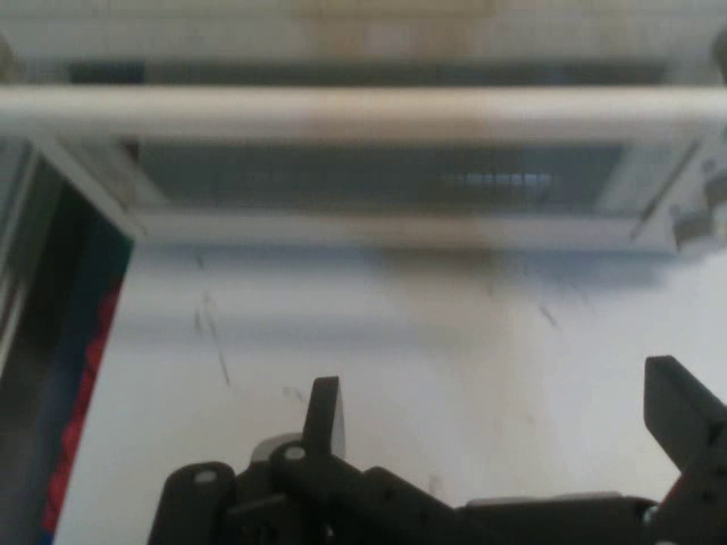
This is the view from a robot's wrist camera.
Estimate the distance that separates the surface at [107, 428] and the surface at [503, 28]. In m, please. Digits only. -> 0.429
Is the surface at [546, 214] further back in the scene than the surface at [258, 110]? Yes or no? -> Yes
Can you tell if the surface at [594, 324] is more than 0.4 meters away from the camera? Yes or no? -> Yes
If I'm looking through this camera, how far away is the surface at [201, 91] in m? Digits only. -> 0.314
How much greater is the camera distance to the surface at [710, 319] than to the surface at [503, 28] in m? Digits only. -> 0.230
